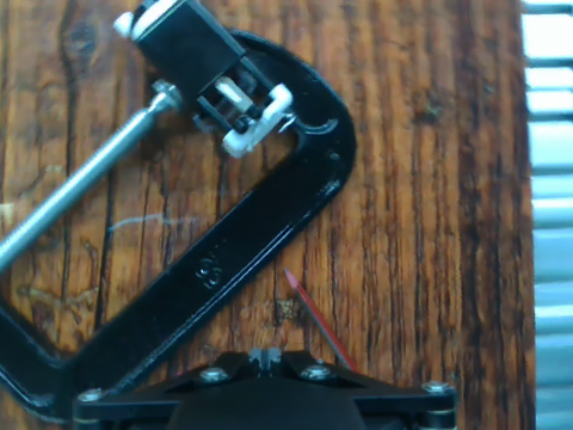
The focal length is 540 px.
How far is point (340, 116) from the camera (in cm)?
37.5
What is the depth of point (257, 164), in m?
0.384
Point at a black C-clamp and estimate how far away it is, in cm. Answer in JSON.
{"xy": [252, 91], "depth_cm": 30.8}
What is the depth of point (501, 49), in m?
0.402
